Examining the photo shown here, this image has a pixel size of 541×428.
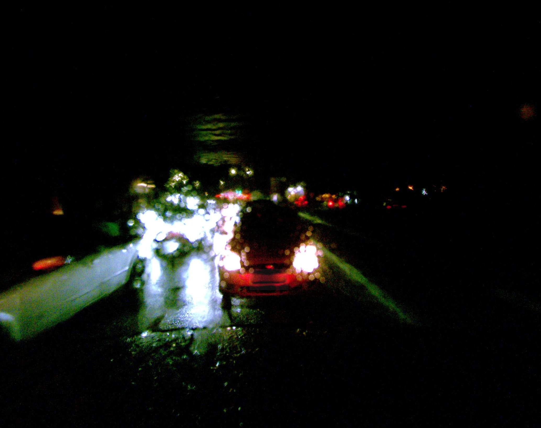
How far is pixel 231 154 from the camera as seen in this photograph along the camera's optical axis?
17195mm

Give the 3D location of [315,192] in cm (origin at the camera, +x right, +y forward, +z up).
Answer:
(1405, 7375, 668)

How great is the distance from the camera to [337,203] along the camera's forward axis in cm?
3040

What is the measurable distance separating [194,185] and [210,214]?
67.6 meters

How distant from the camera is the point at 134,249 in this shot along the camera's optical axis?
4.34 meters

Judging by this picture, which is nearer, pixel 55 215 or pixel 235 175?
pixel 55 215

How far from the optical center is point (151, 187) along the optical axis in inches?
969

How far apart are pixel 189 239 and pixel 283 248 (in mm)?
5138

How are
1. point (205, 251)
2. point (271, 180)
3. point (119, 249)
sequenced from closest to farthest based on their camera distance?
point (119, 249) → point (205, 251) → point (271, 180)

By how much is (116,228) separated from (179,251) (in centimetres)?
410

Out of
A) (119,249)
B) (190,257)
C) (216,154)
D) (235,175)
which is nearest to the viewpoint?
(119,249)

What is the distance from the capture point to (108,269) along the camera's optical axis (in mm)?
3576

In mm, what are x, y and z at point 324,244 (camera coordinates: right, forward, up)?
(1805, 8003, -1018)

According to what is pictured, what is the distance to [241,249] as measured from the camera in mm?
4043

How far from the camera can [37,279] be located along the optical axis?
7.83 ft

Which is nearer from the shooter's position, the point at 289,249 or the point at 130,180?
the point at 289,249

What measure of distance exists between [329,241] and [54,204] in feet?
26.3

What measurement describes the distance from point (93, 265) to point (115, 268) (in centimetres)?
47

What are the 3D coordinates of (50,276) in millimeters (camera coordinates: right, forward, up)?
(-2246, 2466, -639)

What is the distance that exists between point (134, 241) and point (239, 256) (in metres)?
2.15

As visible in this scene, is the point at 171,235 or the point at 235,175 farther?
the point at 235,175

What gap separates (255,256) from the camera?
12.4ft

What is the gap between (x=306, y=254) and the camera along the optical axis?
393 cm
